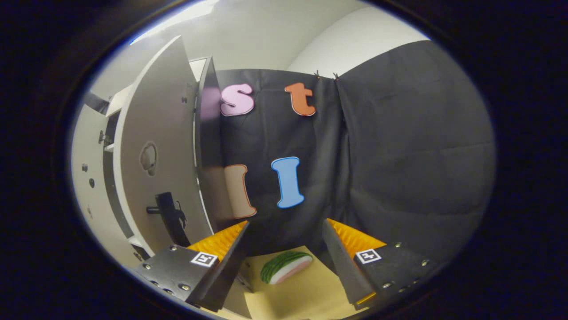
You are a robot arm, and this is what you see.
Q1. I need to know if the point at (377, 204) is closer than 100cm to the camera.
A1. Yes

